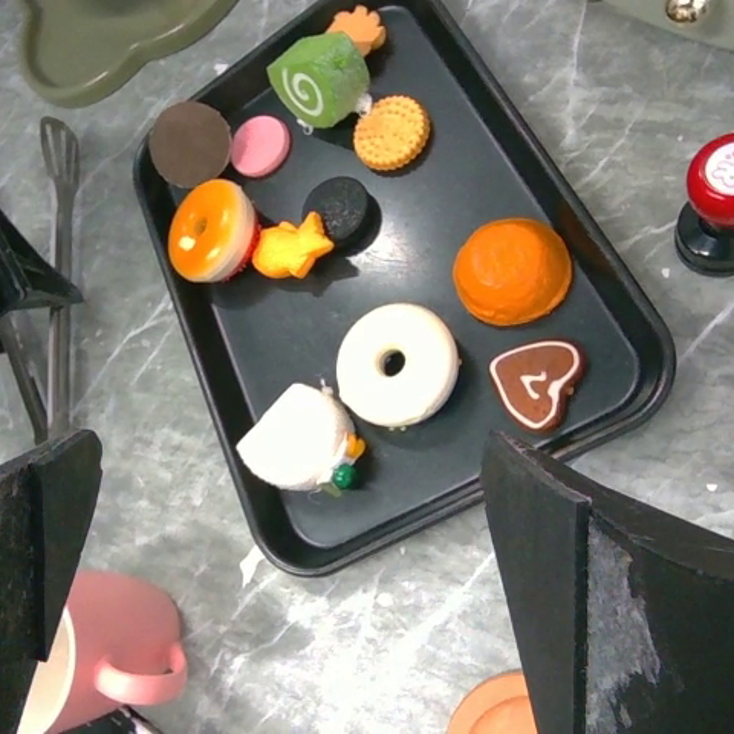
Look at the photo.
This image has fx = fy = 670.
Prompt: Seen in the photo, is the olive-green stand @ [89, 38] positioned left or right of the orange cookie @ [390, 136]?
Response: Left.

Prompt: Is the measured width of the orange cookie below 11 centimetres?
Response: Yep.

